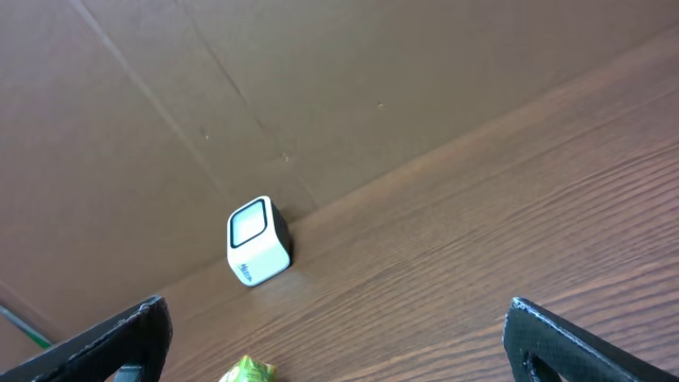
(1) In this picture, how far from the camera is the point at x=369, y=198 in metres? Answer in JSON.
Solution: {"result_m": 0.595}
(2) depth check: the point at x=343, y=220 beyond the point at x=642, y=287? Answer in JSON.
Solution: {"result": true}
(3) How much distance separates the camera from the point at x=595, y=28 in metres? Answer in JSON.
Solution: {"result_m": 0.520}
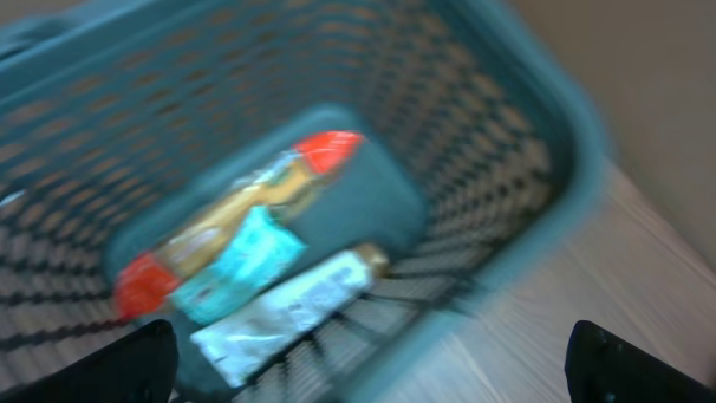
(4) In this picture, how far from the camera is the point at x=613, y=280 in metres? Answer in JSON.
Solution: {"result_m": 0.542}
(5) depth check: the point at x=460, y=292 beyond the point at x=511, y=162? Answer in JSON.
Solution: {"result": false}
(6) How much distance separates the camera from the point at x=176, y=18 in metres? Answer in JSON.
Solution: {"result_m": 0.264}
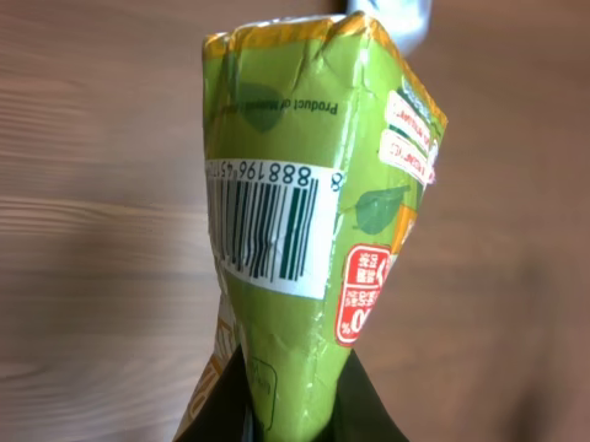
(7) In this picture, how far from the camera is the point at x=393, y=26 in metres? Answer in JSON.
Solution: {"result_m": 0.463}
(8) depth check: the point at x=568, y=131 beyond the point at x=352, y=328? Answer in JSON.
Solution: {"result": true}
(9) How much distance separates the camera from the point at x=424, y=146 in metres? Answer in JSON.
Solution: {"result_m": 0.077}
